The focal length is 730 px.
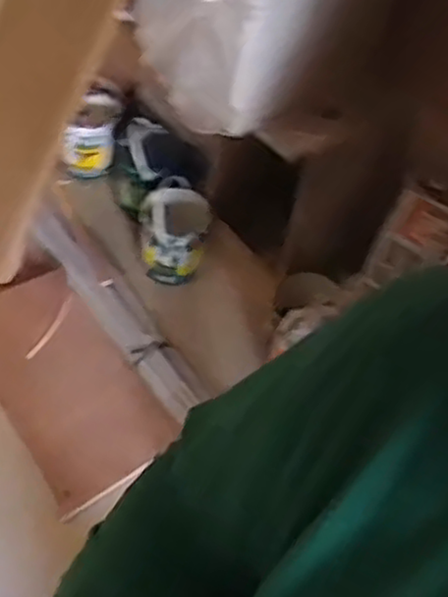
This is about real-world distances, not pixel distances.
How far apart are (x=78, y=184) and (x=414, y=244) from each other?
90.6 cm

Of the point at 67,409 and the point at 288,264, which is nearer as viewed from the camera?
the point at 67,409

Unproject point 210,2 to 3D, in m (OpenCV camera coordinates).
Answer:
(-0.021, -0.479, 1.151)

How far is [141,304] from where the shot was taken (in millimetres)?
1786

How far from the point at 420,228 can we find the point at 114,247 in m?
0.760

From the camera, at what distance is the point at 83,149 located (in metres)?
1.888

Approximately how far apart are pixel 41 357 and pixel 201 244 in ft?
1.535

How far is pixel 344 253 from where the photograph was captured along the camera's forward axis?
1.844 meters

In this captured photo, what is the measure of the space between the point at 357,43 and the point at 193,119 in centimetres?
35.4

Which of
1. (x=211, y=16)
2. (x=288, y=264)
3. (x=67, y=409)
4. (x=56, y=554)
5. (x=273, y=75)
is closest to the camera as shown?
(x=211, y=16)

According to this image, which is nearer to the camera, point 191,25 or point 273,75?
point 191,25

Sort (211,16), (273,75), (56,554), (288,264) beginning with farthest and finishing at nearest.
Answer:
(288,264) → (56,554) → (273,75) → (211,16)

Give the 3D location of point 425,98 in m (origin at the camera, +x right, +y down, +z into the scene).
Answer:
(0.380, -0.378, 1.383)

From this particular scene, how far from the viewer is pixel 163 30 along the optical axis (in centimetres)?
123.2

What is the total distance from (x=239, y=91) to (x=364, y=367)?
1.154 m

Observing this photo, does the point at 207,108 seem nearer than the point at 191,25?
No

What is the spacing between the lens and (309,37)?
4.186ft

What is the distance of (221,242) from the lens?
1771 millimetres

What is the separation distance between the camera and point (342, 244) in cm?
181.1

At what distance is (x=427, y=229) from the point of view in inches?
55.93

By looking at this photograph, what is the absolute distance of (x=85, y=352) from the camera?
1739 millimetres

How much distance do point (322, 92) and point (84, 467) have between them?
36.61 inches

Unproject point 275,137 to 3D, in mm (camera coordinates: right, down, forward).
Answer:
(98, -307, 1388)
